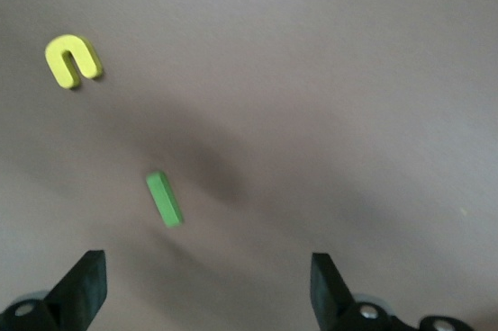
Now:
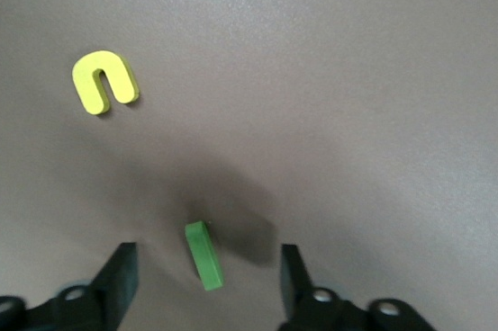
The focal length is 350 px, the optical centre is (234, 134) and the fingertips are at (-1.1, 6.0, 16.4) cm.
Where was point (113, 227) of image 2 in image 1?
[81, 176]
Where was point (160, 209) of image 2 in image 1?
[125, 162]
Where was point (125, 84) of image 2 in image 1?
[89, 63]
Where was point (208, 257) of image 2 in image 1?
[167, 201]
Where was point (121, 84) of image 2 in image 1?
[85, 63]
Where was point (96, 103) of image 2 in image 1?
[67, 78]
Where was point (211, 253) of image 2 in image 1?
[169, 197]
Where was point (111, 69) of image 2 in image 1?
[76, 50]
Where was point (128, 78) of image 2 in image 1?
[90, 58]
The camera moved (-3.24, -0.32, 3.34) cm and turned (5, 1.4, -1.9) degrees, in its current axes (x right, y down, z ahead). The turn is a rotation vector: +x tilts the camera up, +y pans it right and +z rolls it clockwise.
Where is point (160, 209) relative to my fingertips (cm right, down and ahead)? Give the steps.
Same point in image 1: (125, 162)
Lens distortion: small
Corrected for the turn = (125, 162) rotated by (-5, -1.4, 1.9) degrees = (113, 190)
Disparity in x = 113 - 160 = -47 px
Pixels from centre = 113 - 234 = -121 px
Depth = (focal length · move right - pixels from centre · move ahead) / disparity = (350 · (-3.24) - (-121) · 3.34) / (-47) = (-1134 - (-404.14)) / (-47) = -729.86 / (-47) = 15.5 cm
Right of the camera = (x - centre x) · depth / focal length = (160 - 234) · 15.5 / 350 = -3.3 cm
Down from the camera = (y - centre y) · depth / focal length = (209 - 134) · 15.5 / 350 = 3.3 cm
Offset = (right, down, depth) - fingertips = (-3.3, 3.3, 15.5) - (-1.1, 6.0, 16.4) = (-2.2, -2.7, -0.9) cm
Between the fingers? no
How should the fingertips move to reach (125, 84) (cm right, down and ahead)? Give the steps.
Same point in image 1: (89, 63)
Lens distortion: small
Corrected for the turn = (89, 63) rotated by (-5, -1.4, 1.9) degrees = (83, 89)
Disparity in x = 83 - 125 = -42 px
Pixels from centre = 83 - 234 = -151 px
Depth = (focal length · move right - pixels from centre · move ahead) / disparity = (350 · (-3.24) - (-151) · 3.34) / (-42) = (-1134 - (-504.34)) / (-42) = -629.66 / (-42) = 15.0 cm
Right of the camera = (x - centre x) · depth / focal length = (125 - 234) · 15.0 / 350 = -4.7 cm
Down from the camera = (y - centre y) · depth / focal length = (84 - 134) · 15.0 / 350 = -2.1 cm
Offset = (right, down, depth) - fingertips = (-4.7, -2.1, 15.0) - (-1.1, 6.0, 16.4) = (-3.6, -8.1, -1.4) cm
Between the fingers? no
